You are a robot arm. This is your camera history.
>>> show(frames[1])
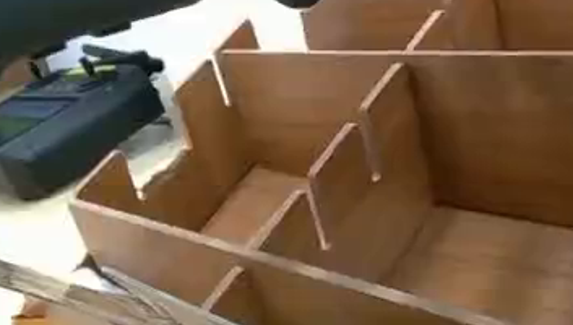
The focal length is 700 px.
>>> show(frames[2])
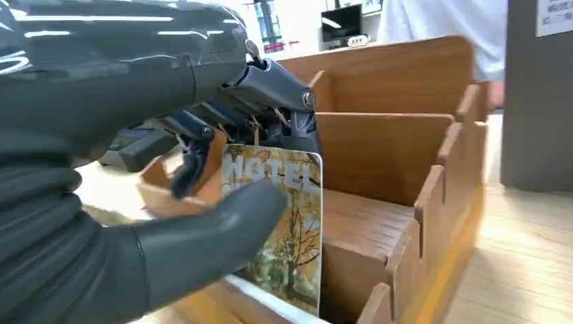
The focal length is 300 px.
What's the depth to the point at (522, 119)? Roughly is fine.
~20 cm
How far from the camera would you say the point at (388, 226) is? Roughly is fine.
~16 cm
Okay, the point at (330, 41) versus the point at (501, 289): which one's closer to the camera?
the point at (501, 289)
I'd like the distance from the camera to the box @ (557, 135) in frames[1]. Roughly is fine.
~18 cm
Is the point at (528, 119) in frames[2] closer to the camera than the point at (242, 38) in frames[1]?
yes
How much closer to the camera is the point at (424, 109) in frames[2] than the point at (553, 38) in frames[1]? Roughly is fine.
3 cm
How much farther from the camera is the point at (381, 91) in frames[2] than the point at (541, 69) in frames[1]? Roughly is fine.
3 cm
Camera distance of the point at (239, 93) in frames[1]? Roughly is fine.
~29 cm
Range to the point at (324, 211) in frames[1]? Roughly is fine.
~20 cm
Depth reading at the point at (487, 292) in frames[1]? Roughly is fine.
~19 cm
